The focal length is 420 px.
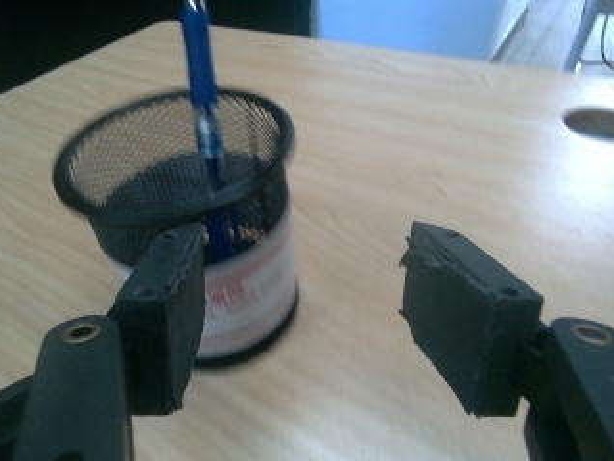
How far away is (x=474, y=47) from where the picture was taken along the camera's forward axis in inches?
65.01

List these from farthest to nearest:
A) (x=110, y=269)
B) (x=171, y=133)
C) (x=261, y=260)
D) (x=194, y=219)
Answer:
(x=110, y=269) → (x=171, y=133) → (x=261, y=260) → (x=194, y=219)

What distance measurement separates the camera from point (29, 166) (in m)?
0.33

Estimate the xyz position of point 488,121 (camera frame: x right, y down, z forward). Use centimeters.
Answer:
(14.1, -8.5, 34.0)

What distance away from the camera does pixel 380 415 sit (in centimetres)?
17.5

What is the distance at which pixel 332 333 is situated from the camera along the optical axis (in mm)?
204

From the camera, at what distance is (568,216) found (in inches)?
10.17

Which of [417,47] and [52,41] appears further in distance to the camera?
[417,47]

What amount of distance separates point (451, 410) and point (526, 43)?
2.24m

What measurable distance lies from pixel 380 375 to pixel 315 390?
0.03 m

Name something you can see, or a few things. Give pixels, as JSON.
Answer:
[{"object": "pen", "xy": [202, 87]}, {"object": "cup", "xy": [185, 218]}]

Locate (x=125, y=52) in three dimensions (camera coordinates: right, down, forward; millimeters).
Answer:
(-229, -225, 506)

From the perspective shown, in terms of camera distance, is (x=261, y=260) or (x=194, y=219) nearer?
(x=194, y=219)

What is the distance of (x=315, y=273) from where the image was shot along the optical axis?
0.23 m

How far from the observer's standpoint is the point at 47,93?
17.08 inches

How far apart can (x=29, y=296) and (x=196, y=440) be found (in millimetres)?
137

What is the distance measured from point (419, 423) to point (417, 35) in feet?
5.96

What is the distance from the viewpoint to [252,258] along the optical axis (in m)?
0.17
